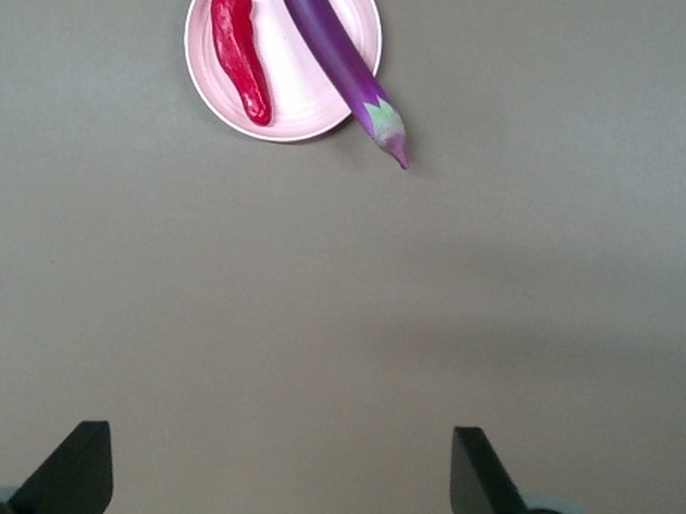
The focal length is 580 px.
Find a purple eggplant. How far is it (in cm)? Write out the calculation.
Location: (316, 18)
Edge pixels: (322, 68), (355, 48)
Size in the image = sqrt((355 - 322)^2 + (68 - 48)^2) = 39 px
Actual size: about 3.7 cm
Distance from the camera = focal length * actual size / size in the image = 580 * 3.7 / 39 = 55.0 cm
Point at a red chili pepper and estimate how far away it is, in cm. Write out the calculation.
Location: (232, 29)
Edge pixels: (214, 38), (253, 33)
Size in the image = sqrt((253 - 214)^2 + (38 - 33)^2) = 39 px
Actual size: about 3.8 cm
Distance from the camera = focal length * actual size / size in the image = 580 * 3.8 / 39 = 56.5 cm
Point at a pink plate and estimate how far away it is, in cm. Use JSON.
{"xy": [308, 106], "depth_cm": 60.4}
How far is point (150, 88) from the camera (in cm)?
61.5
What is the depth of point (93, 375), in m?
0.659
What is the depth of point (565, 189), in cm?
61.5
